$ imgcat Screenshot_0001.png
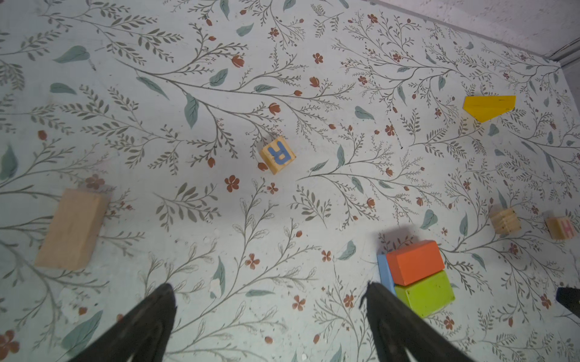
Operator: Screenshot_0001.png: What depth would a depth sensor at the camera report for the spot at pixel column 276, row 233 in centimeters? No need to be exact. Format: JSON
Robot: {"value_cm": 22}
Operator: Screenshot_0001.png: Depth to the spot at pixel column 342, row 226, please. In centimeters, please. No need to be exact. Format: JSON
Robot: {"value_cm": 24}
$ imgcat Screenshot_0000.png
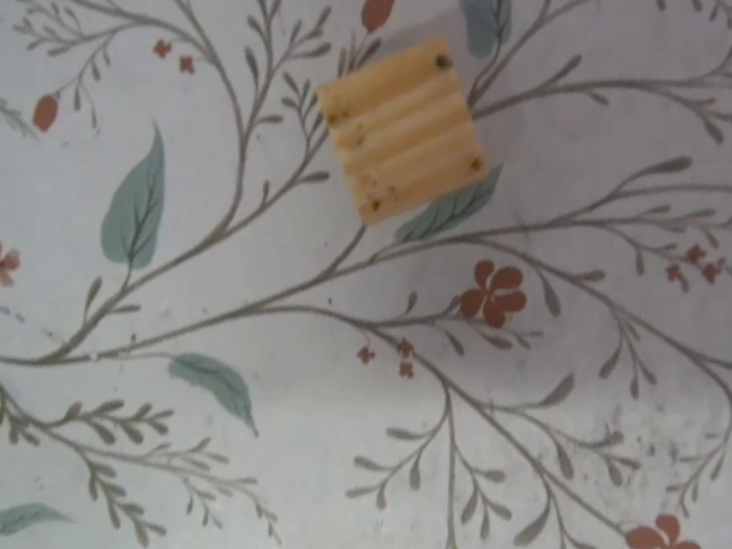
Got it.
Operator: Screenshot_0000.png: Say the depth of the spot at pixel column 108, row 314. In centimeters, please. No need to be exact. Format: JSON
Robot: {"value_cm": 15}
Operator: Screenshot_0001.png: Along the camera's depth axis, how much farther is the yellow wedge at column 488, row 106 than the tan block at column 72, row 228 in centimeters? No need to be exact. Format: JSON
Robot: {"value_cm": 16}
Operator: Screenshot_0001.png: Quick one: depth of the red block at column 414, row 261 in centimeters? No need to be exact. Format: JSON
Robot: {"value_cm": 22}
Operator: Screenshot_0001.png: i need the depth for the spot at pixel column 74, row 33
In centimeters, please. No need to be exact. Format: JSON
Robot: {"value_cm": 22}
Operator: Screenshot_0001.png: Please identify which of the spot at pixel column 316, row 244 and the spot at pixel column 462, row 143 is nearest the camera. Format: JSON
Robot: {"value": "spot at pixel column 316, row 244"}
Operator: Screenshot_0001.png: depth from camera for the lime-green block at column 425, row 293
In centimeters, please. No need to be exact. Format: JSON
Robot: {"value_cm": 21}
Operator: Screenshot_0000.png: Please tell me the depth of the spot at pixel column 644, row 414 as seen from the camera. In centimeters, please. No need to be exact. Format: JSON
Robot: {"value_cm": 14}
